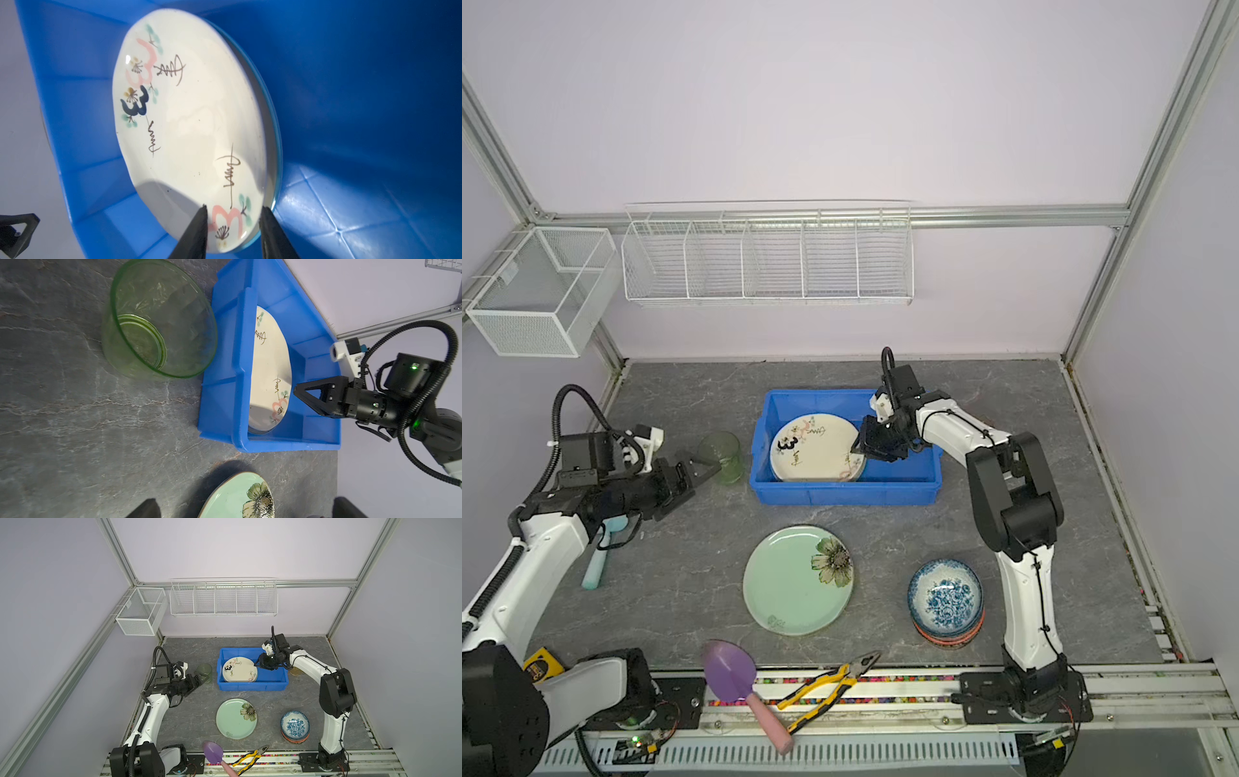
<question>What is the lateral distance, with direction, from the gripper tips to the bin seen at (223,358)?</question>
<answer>left: 0.8 in</answer>
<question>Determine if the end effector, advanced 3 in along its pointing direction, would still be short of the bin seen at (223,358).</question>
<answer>yes</answer>
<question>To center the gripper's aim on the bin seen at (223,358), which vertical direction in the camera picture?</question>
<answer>up</answer>
